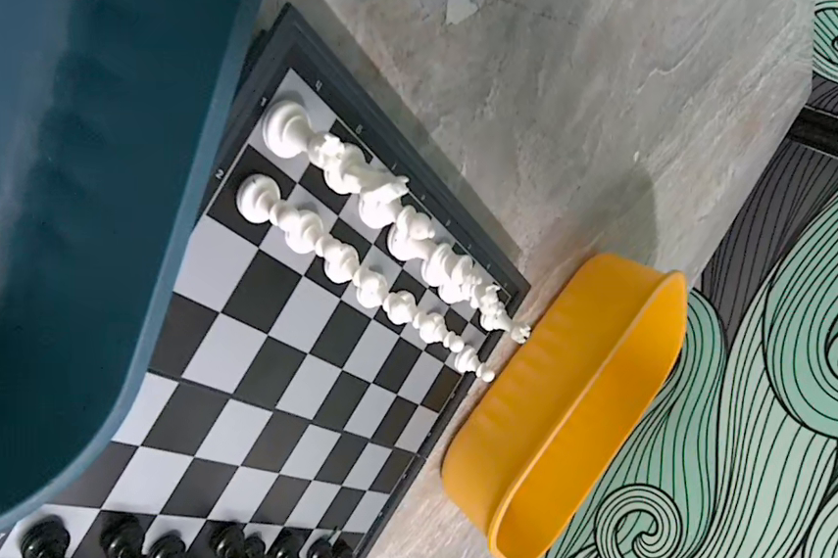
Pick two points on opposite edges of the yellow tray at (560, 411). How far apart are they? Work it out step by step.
True span ≈ 21.4 cm
Edge pixels: (479, 526), (655, 271)
Span in pixels = √((655 − 479)² + (526 − 271)²) = 310 px
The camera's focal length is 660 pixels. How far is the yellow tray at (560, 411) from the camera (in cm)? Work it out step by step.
Depth = focal length × true span ÷ span in pixels = 660 × 21.4 ÷ 310 = 45.6 cm
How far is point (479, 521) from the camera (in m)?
0.466
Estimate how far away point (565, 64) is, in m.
0.380
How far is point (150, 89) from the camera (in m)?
0.168
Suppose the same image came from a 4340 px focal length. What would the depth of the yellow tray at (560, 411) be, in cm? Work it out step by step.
Depth = focal length × true span ÷ span in pixels = 4340 × 21.4 ÷ 310 = 299.6 cm
